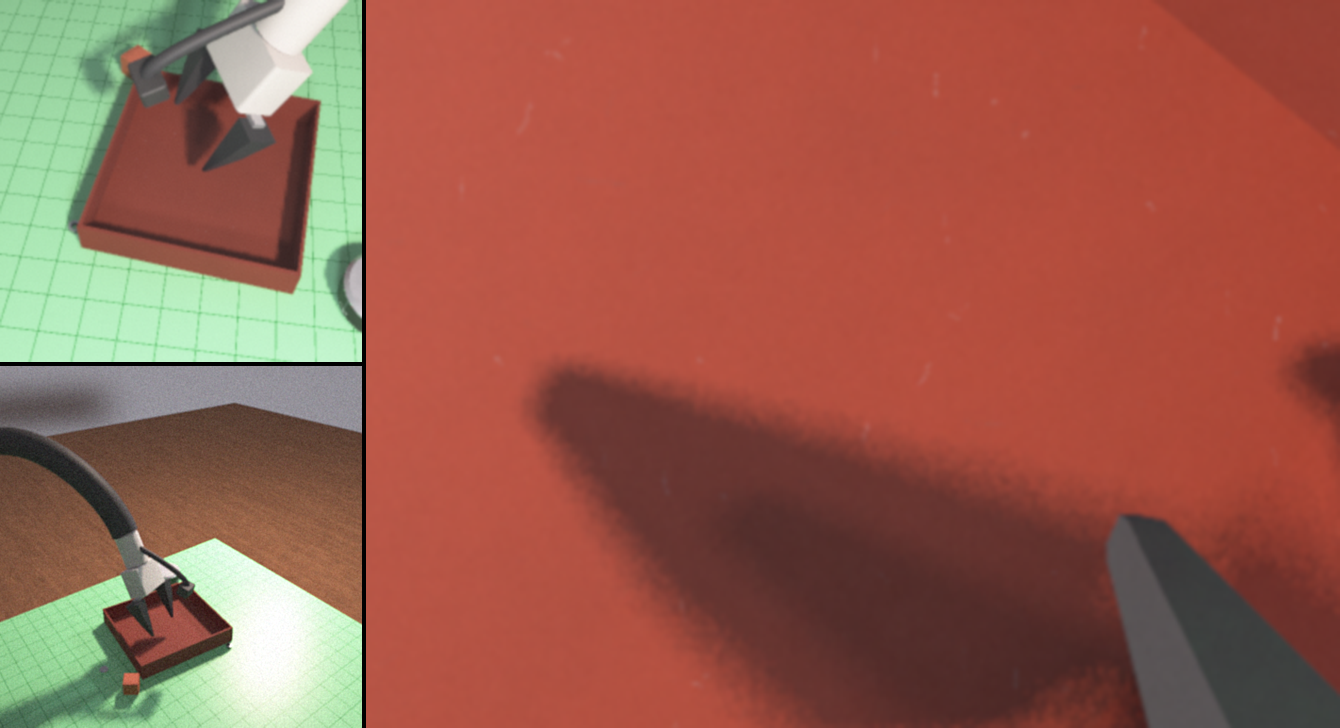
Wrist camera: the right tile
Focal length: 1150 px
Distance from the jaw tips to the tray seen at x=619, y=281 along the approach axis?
1.7in
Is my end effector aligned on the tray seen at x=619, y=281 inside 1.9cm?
Yes
